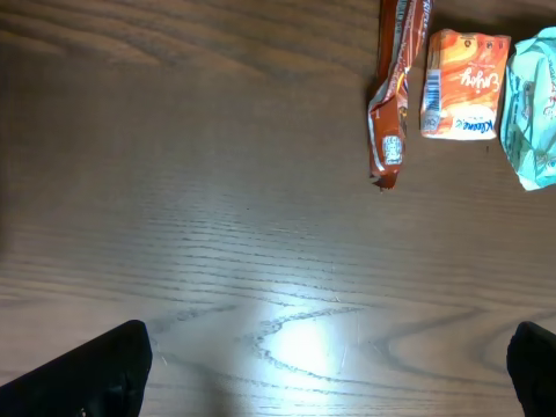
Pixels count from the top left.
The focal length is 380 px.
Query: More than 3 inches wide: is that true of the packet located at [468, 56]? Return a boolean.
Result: False
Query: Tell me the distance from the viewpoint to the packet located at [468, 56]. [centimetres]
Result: About 25.7 centimetres.
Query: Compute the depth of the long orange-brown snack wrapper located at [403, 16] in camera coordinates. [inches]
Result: About 9.7 inches.
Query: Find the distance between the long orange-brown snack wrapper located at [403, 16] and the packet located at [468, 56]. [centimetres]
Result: About 5.2 centimetres.
